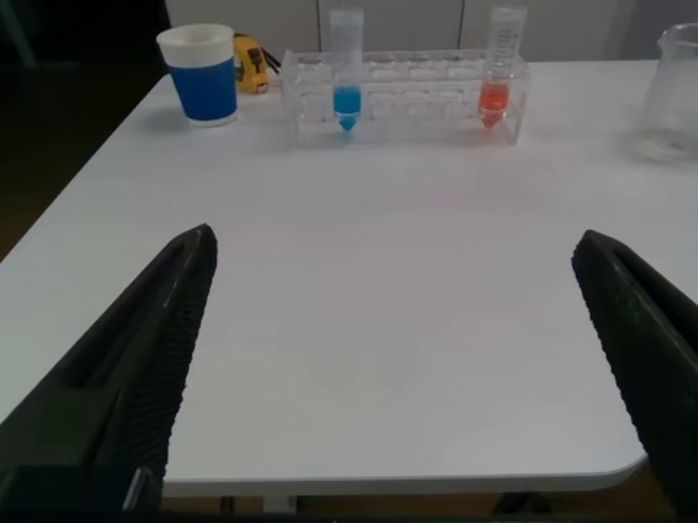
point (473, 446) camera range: 0.235 m
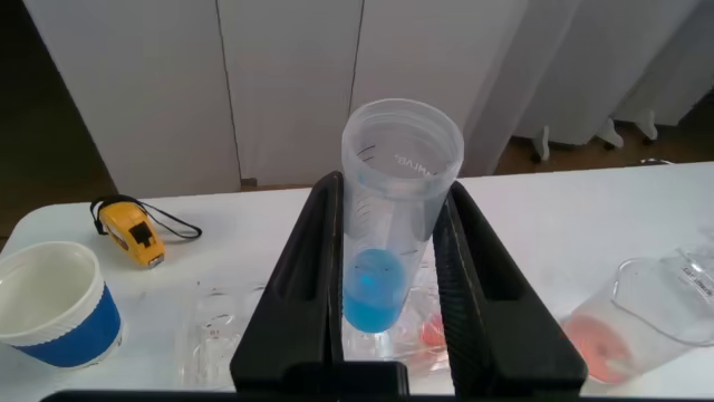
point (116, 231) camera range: 0.346 m
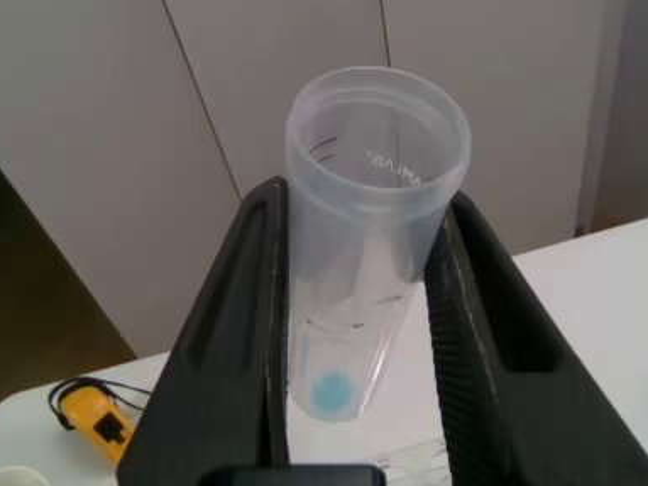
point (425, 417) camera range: 0.396 m
